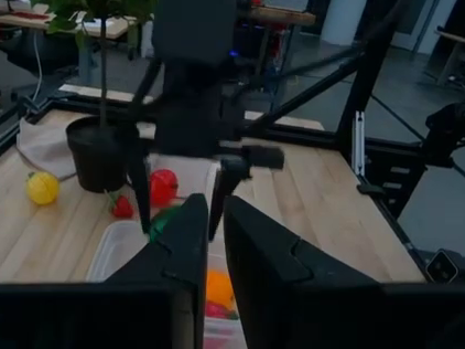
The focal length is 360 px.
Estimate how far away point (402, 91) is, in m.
4.74
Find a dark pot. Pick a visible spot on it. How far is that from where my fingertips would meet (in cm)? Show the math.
Where the fingertips would meet: at (216, 216), depth ≈ 11.0 cm
Dark pot: at (98, 157), depth ≈ 55.9 cm
Ahead = object depth - fingertip depth = 55.9 - 11.0 = 44.9 cm
Right of the fingertips ≈ -14.2 cm
Down from the fingertips ≈ -1.3 cm
Straight-line distance = √(ahead² + right² + down²) = √(44.9² + (-14.2)² + (-1.3)²) = 47.1 cm
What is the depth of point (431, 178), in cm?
274.1
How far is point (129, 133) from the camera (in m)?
0.34
